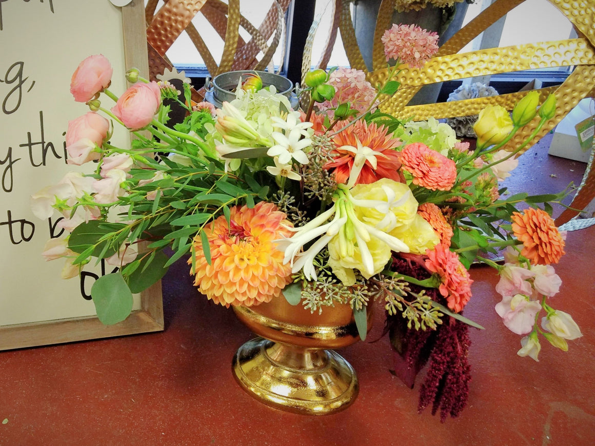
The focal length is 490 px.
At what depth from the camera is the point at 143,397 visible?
1.73 feet

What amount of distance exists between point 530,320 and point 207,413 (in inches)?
13.0

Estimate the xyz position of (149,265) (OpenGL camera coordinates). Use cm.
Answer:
(-14, -4, -47)

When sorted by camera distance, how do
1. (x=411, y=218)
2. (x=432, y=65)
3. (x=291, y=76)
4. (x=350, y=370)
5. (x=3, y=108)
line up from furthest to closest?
(x=291, y=76), (x=432, y=65), (x=350, y=370), (x=3, y=108), (x=411, y=218)

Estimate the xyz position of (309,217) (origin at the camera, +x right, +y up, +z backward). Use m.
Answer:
(0.01, 0.01, -0.46)

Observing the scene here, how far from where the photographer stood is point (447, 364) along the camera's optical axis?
1.29 feet

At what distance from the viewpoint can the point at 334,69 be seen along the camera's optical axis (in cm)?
47

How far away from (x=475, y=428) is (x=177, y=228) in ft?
1.25

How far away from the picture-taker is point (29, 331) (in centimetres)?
57

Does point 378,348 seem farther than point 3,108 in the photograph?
Yes

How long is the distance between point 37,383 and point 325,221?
375 mm

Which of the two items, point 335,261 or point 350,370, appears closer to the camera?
point 335,261

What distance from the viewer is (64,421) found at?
0.49m

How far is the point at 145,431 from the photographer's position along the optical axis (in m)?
0.49

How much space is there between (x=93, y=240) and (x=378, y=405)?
0.35 meters

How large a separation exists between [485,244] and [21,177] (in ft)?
1.53

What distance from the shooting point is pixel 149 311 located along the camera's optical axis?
608mm

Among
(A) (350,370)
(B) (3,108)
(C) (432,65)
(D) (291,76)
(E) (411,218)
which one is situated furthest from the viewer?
(D) (291,76)

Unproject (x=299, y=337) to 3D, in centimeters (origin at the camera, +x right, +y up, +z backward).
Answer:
(0, -11, -48)

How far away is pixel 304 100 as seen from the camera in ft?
2.64

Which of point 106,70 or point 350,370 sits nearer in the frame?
point 106,70

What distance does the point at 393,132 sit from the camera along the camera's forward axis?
1.63 ft

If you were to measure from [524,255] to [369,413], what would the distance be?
0.25 m
